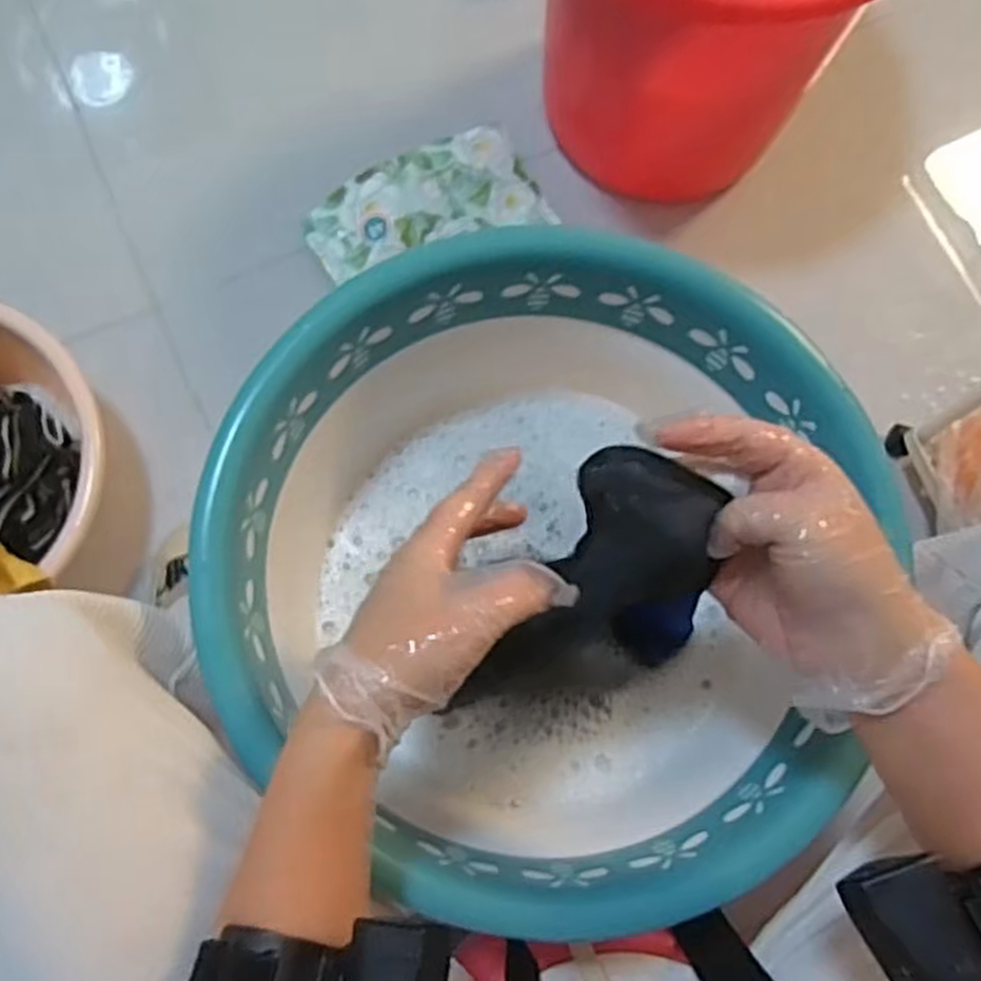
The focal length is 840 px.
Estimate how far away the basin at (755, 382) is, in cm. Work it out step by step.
Opposite edges: (193, 556), (908, 556)
True size ~ 41.9 cm
Size in pixels = 908 - 193 = 715 px
Depth = focal length * true size / size in pixels = 840 * 41.9 / 715 = 49.2 cm
